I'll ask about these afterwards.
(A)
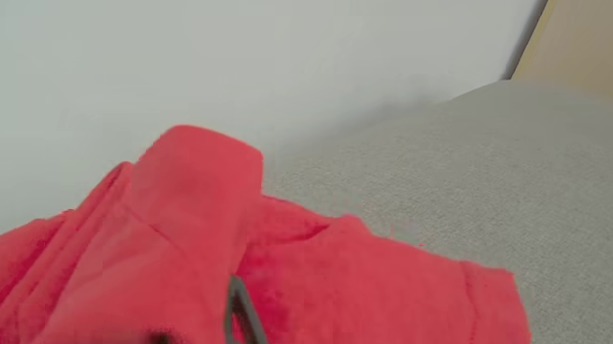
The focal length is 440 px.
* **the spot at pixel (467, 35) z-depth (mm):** 832
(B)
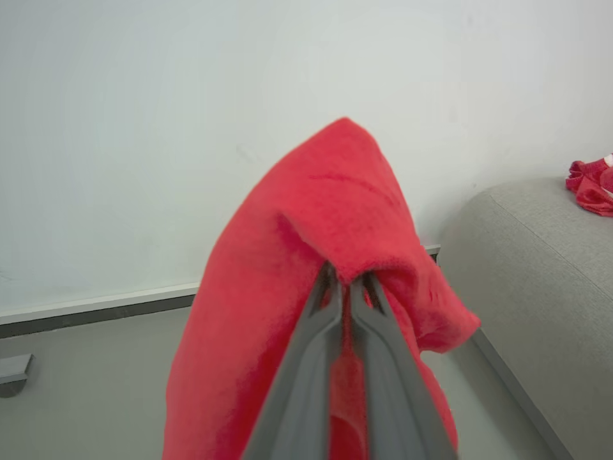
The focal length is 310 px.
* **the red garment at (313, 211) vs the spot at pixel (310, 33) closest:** red garment at (313, 211)
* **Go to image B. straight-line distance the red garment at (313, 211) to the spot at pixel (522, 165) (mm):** 875
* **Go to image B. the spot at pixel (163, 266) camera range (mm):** 694
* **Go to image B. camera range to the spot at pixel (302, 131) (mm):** 586
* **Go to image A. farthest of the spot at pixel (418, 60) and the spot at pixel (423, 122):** spot at pixel (418, 60)
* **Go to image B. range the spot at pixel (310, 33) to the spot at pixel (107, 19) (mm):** 280
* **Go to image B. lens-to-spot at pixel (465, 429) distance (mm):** 538
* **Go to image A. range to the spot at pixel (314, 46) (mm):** 558
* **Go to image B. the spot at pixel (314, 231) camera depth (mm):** 101
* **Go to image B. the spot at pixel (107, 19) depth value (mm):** 441
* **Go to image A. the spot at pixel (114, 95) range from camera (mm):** 389
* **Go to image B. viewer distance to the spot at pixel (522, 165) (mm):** 760
